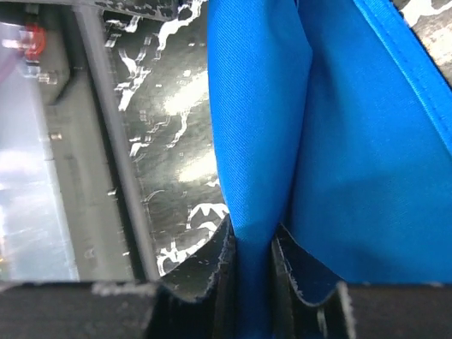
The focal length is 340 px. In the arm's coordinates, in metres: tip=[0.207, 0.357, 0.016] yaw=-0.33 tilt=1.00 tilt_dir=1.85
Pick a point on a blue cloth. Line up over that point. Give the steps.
Blue cloth: at (347, 141)
Where the gripper would land: (268, 219)
Offset right in the image ≈ 0.042 m
Offset up in the image ≈ 0.035 m
Image right, in the arm's axes = (cos(yaw), sin(yaw)) = (cos(-0.33), sin(-0.33)) = (0.946, -0.324)
Image up, in the arm's axes = (-sin(yaw), cos(yaw)) = (0.324, 0.946)
Move = offset right × image right + offset up × image up = 0.042 × (0.946, -0.324) + 0.035 × (0.324, 0.946) = (0.051, 0.020) m
Goal = tip + move = (0.207, 0.357) + (0.051, 0.020) = (0.258, 0.377) m
Length of the move = √(0.051² + 0.020²) = 0.055 m
Lined up to begin with (within 0.02 m)? 0.055 ≥ 0.02, so no
